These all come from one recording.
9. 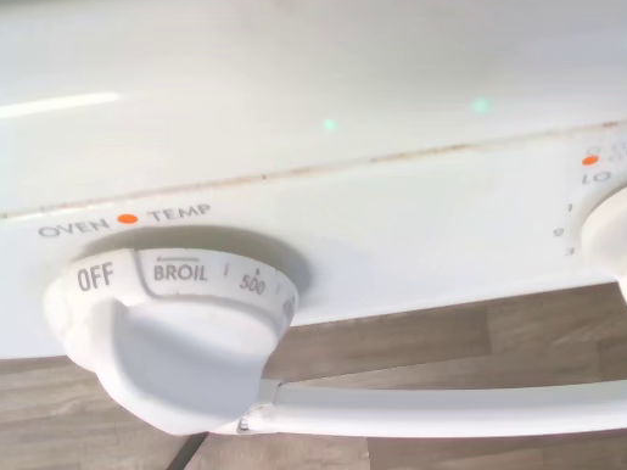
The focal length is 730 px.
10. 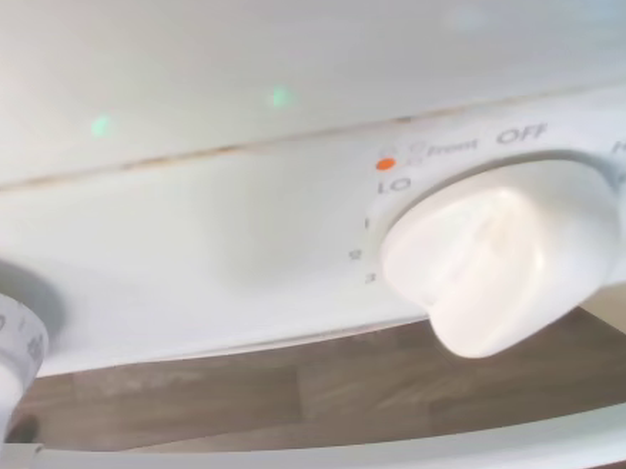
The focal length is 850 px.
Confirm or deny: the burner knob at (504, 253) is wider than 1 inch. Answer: yes
